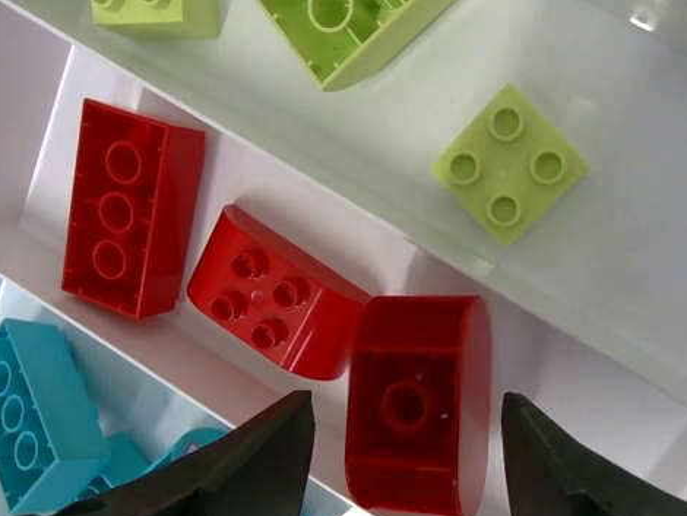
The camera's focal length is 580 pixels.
<question>Tap the green two-by-four studded brick at pixel (x=143, y=12) on its left side, camera view. Does the green two-by-four studded brick at pixel (x=143, y=12) end up farther or closer, relative to the green lego at pixel (x=510, y=165)?</question>
<answer>closer</answer>
<question>In image pixel coordinates, with x growing rightward, does the green two-by-four studded brick at pixel (x=143, y=12) have a larger x value than the green lego at pixel (x=510, y=165)?</question>
<answer>no</answer>
<question>In image coordinates where y increases downward, which object has the smaller y value: the green lego at pixel (x=510, y=165) or the green two-by-four studded brick at pixel (x=143, y=12)?</question>
<answer>the green two-by-four studded brick</answer>
<question>If the photo is revealed on screen with a downward wipe, which of the green two-by-four studded brick at pixel (x=143, y=12) or the red lego at pixel (x=138, y=176) shows up first?</question>
<answer>the green two-by-four studded brick</answer>
